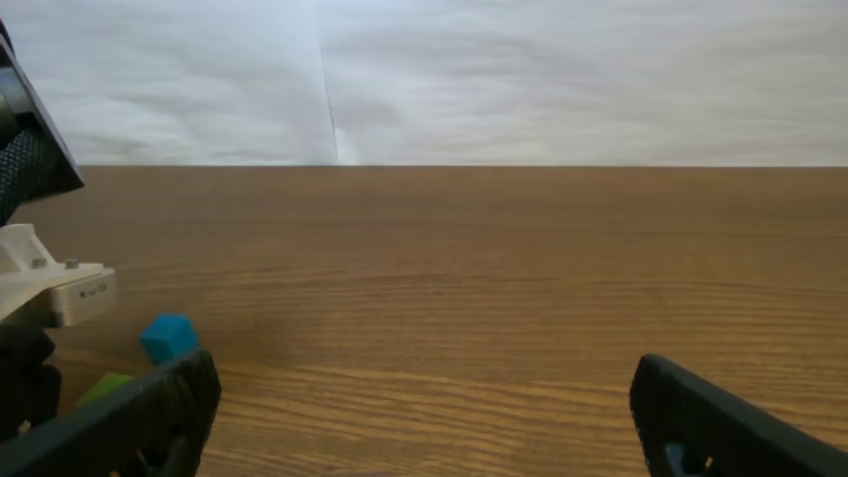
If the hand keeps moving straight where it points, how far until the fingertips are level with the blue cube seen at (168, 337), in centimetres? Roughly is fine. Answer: 18 cm
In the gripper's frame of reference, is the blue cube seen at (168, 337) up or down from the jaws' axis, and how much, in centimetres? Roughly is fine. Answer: down 15 cm
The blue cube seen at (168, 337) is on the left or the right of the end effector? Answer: left
